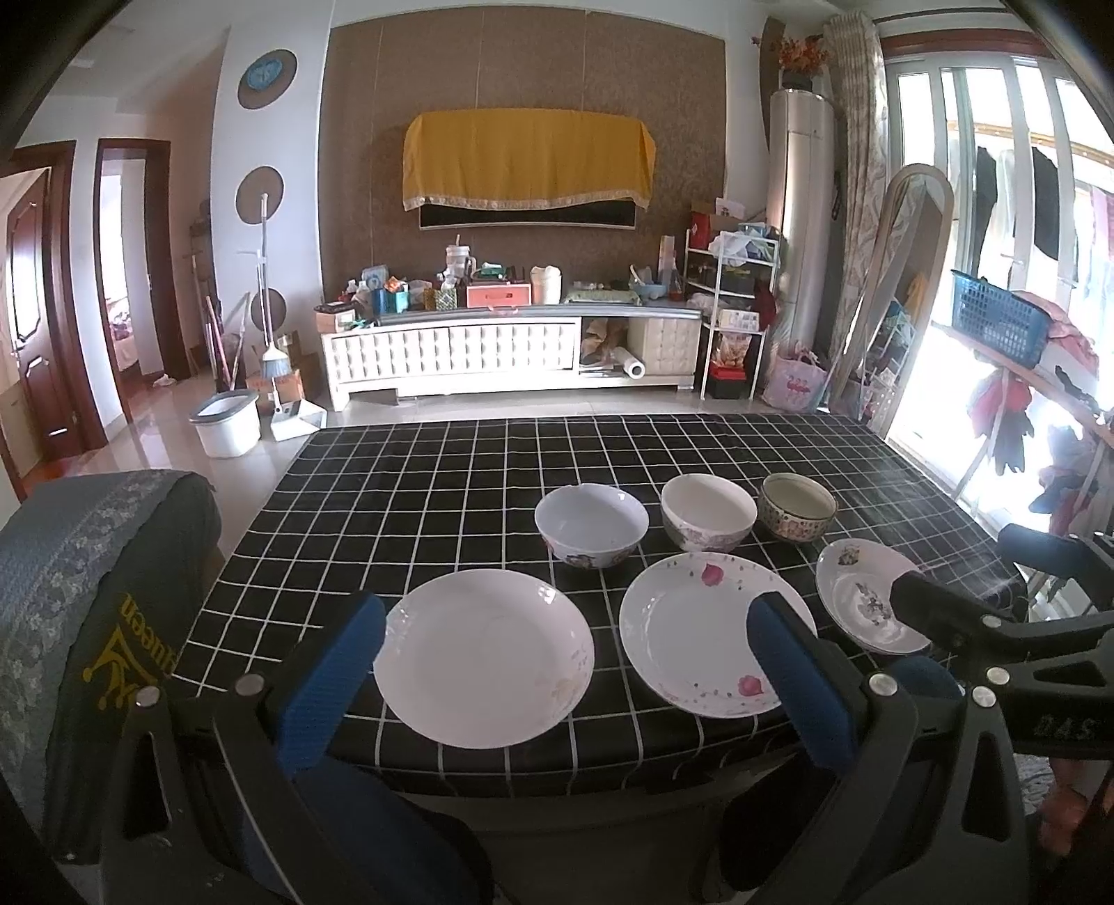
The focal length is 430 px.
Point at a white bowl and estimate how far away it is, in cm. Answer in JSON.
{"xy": [592, 521], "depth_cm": 48.1}
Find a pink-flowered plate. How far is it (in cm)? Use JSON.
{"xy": [702, 631], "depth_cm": 36.9}
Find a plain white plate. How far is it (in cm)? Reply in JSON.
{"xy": [484, 654], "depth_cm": 33.9}
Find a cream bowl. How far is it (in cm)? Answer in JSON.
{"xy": [709, 512], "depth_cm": 49.8}
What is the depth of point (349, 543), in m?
0.462
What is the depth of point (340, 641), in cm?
8.3
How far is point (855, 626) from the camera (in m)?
0.358
